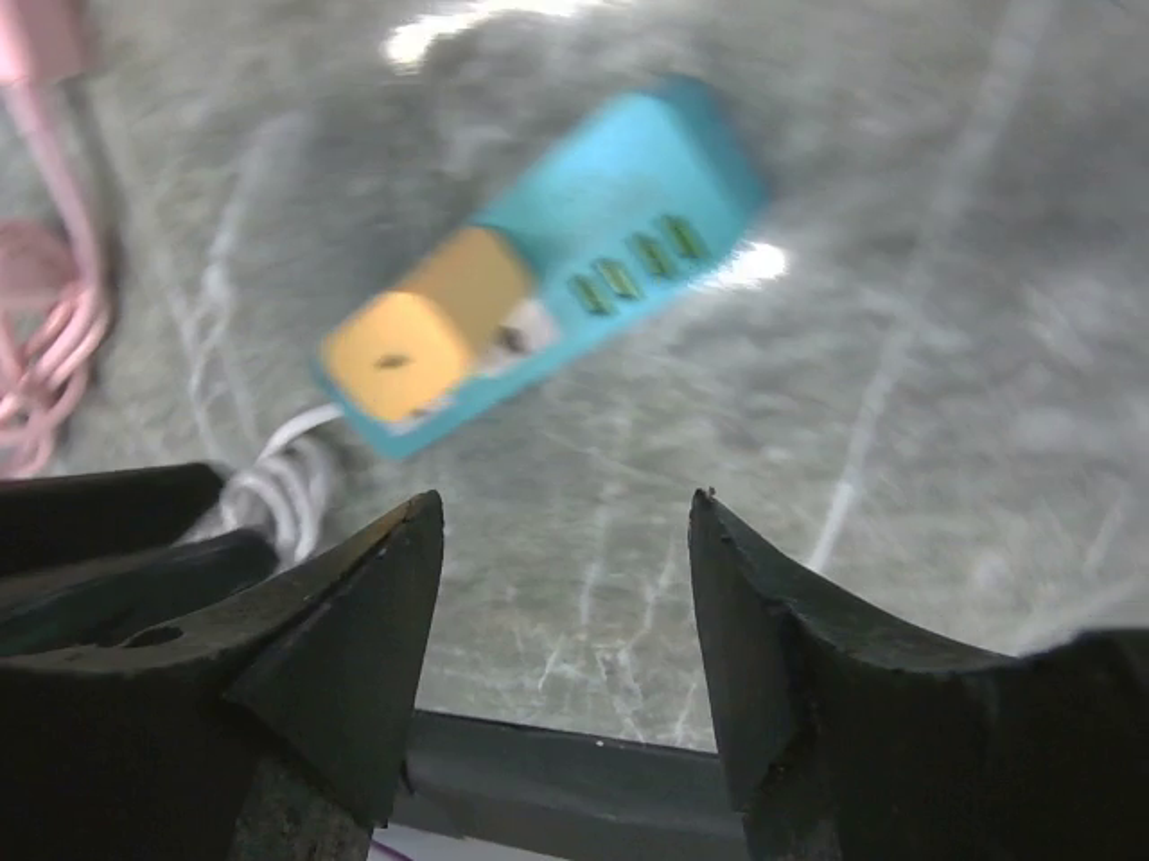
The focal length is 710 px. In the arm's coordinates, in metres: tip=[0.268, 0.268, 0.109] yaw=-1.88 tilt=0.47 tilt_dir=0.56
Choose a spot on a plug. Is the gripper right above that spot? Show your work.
Plug: pixel (42, 40)
Going straight down, the gripper lands at: (686, 328)
Error right in the picture ≈ -0.219 m
Error up in the picture ≈ 0.080 m
Picture right, in the arm's axes = (cos(yaw), sin(yaw)) = (cos(-1.88), sin(-1.88)) = (-0.304, -0.953)
Picture up, in the arm's axes = (-sin(yaw), cos(yaw)) = (0.953, -0.304)
Move = error right × picture right + error up × picture up = -0.219 × (-0.304, -0.953) + 0.080 × (0.953, -0.304) = (0.143, 0.184) m
Target = tip + move = (0.268, 0.268) + (0.143, 0.184) = (0.411, 0.452) m
Length of the move = √(0.143² + 0.184²) = 0.233 m
Lined up (within 0.02 m)? 0.233 ≥ 0.02, so no
